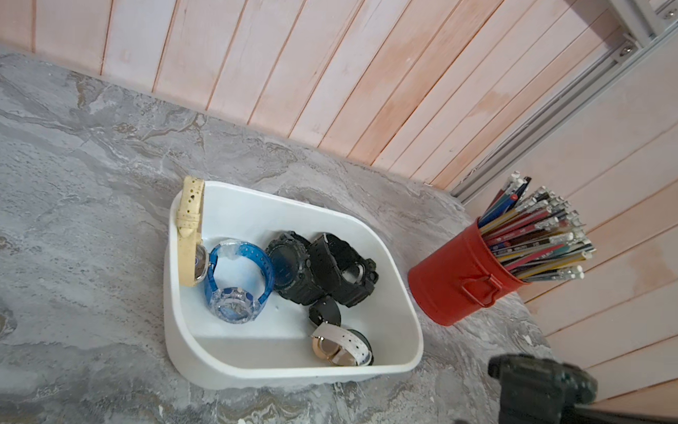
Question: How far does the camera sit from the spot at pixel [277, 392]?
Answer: 0.279 m

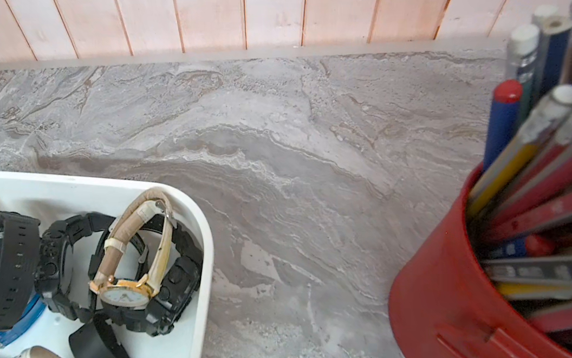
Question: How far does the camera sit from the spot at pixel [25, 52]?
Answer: 0.406 m

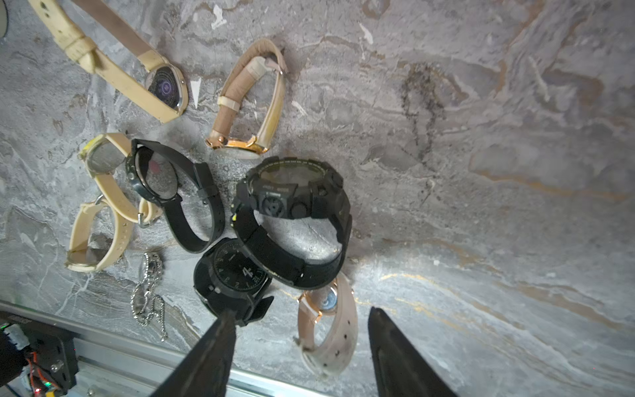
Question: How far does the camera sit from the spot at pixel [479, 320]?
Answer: 0.137 m

